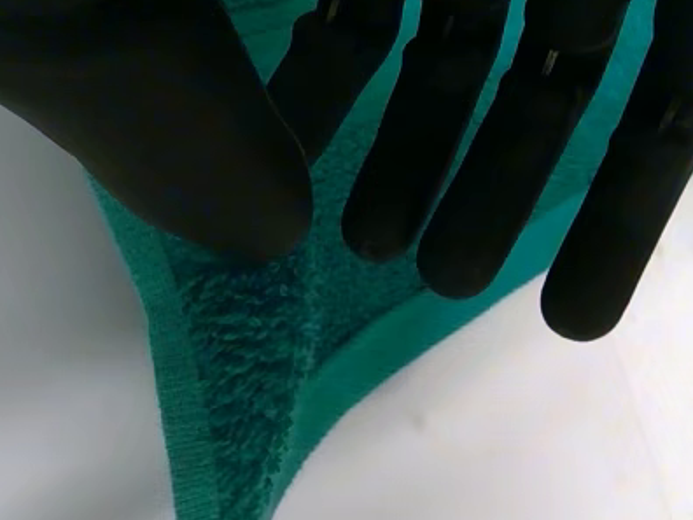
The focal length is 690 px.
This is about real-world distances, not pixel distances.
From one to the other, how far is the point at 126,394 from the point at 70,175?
0.178ft

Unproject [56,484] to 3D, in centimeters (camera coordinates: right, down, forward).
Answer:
(-6.6, 5.1, 15.6)

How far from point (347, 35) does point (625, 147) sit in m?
0.054

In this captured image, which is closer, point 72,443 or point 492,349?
point 72,443

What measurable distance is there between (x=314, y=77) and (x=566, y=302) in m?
0.062

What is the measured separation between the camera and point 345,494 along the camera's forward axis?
187 millimetres

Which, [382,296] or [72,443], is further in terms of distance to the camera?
[382,296]

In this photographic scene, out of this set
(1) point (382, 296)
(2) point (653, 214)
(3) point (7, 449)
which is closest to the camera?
(2) point (653, 214)

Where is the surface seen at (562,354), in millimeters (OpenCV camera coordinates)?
(74, 32, 231)

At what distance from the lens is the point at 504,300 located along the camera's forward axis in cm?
22.2

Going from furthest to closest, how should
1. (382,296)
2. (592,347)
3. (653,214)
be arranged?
(592,347) > (382,296) > (653,214)

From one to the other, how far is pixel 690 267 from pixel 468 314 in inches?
4.47

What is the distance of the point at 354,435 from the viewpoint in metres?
0.191

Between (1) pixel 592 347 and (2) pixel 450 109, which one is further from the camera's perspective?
(1) pixel 592 347

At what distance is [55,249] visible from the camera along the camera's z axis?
0.165 meters

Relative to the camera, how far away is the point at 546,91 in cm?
12.7

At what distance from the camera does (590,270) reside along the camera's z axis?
4.71 inches

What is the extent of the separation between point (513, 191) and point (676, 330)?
167 millimetres

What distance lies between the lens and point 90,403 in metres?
0.162

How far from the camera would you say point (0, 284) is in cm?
15.9

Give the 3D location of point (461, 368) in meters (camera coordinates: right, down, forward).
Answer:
(0.036, 0.034, 0.211)

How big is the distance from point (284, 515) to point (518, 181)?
107mm

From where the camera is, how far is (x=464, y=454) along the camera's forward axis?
207 mm
